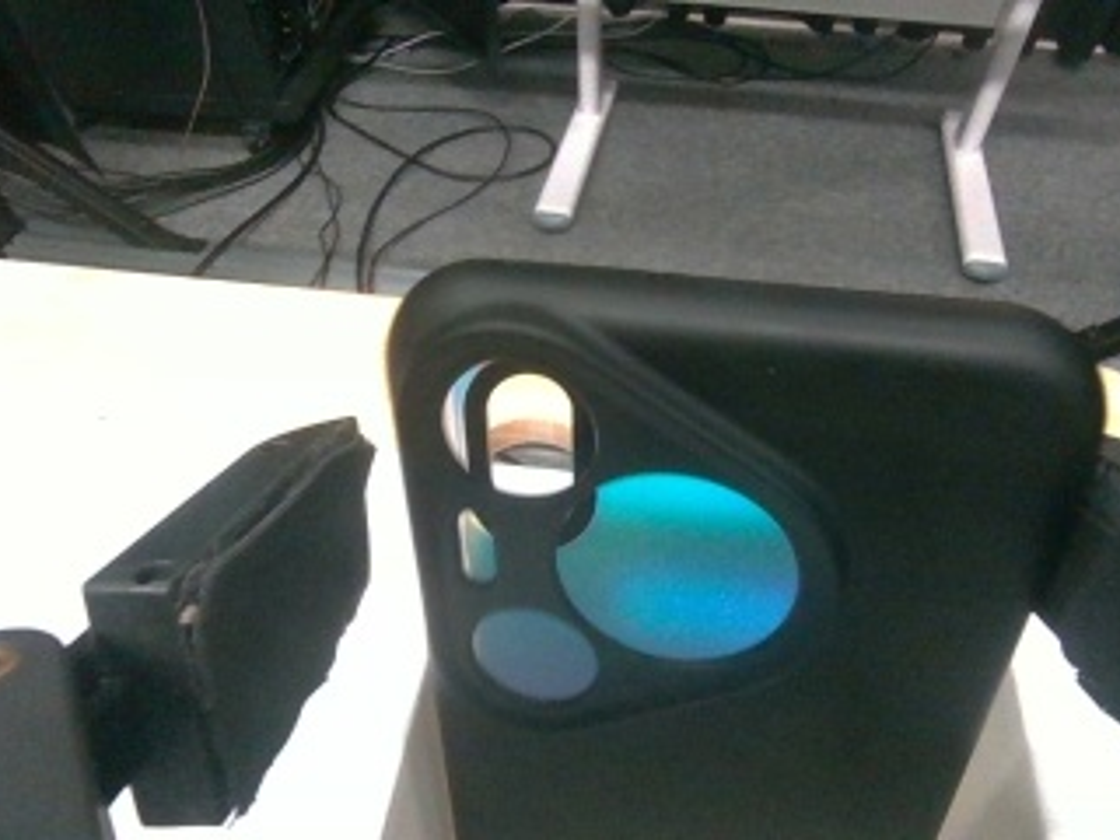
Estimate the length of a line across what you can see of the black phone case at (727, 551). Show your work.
True span: about 6.9 cm
Edges: (418, 551), (1055, 551)
Apparent span = 1055 - 418 = 637 px
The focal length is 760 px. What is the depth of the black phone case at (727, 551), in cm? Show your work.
Depth = focal length * true span / apparent span = 760 * 6.9 / 637 = 8.2 cm
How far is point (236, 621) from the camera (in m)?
0.066
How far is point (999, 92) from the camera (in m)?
1.346
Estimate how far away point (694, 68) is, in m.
1.713
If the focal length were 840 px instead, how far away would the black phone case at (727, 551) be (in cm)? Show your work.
Depth = focal length * true span / apparent span = 840 * 6.9 / 637 = 9.1 cm
